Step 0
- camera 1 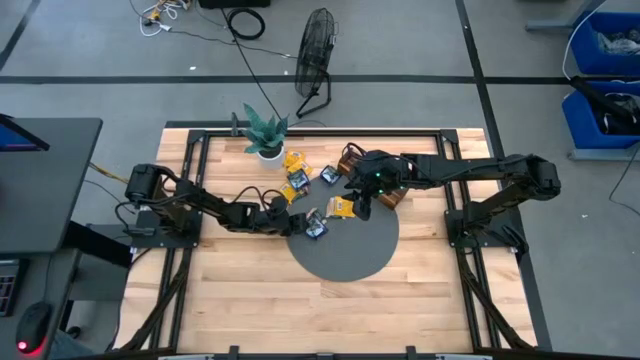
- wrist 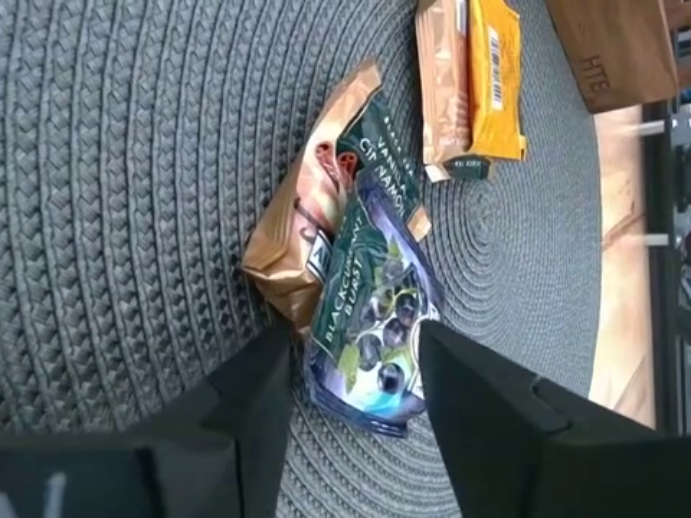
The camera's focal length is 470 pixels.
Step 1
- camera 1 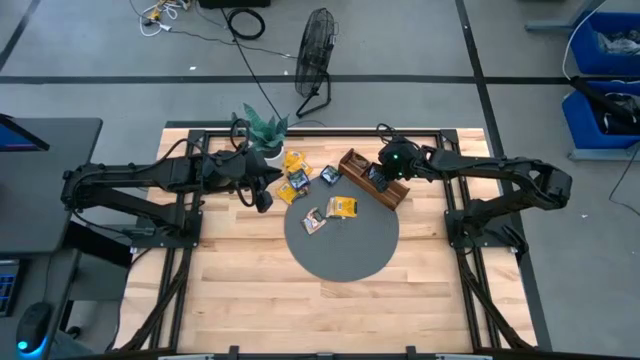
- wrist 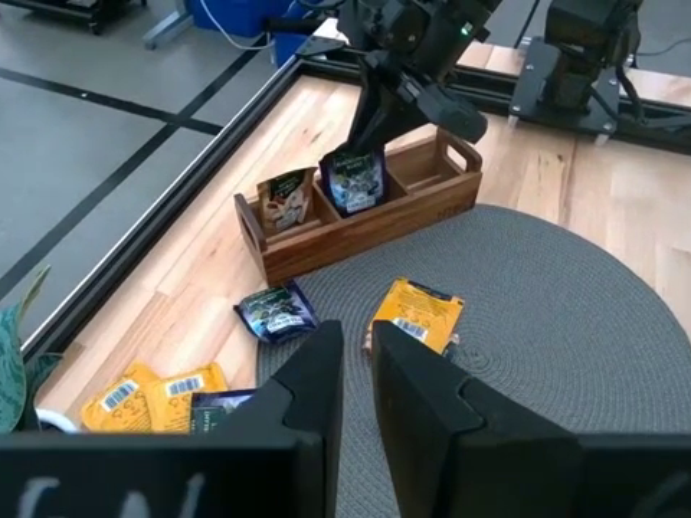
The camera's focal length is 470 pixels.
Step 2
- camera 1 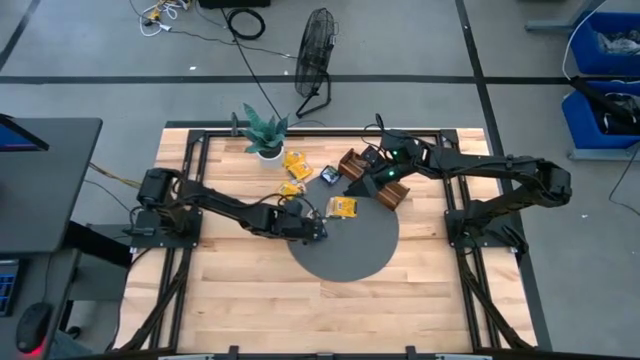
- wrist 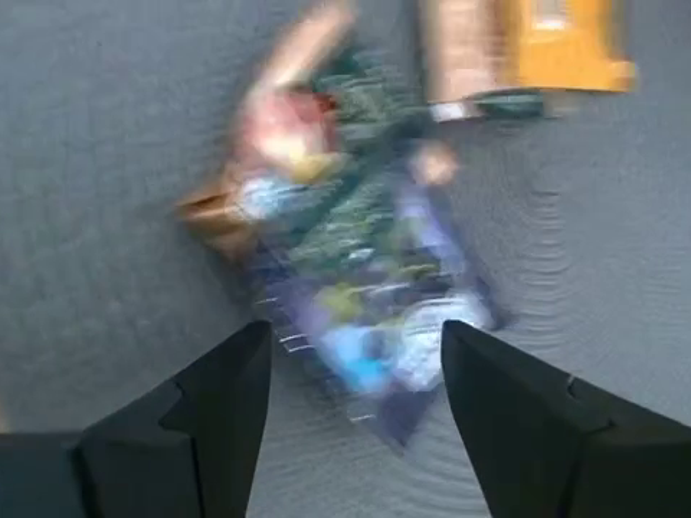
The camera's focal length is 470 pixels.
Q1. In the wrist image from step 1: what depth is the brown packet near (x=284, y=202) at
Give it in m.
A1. Around 0.458 metres.

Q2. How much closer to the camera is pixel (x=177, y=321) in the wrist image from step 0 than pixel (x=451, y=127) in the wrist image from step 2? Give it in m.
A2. 0.058 metres.

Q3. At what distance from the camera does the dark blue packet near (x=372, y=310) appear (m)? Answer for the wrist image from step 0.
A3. Around 0.133 metres.

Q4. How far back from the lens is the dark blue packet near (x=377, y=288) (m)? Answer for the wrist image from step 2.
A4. Around 0.133 metres.

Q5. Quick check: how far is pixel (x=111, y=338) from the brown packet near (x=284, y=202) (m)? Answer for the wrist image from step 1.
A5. Around 0.206 metres.

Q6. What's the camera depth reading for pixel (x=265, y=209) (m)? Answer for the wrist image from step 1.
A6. Around 0.447 metres.

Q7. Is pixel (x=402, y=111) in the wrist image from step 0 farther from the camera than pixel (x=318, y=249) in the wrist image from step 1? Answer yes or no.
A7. No.

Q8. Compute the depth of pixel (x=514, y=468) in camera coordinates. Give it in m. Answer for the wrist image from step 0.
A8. Around 0.067 metres.

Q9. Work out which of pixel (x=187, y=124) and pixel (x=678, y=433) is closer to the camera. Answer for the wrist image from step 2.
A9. Pixel (x=678, y=433).

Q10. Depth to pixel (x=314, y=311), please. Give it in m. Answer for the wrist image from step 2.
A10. Around 0.125 metres.

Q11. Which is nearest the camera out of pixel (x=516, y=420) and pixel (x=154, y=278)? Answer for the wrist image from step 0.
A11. Pixel (x=516, y=420).

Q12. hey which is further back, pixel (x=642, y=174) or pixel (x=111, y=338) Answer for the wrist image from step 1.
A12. Pixel (x=642, y=174).

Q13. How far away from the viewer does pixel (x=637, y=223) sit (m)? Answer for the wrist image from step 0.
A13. Around 0.449 metres.

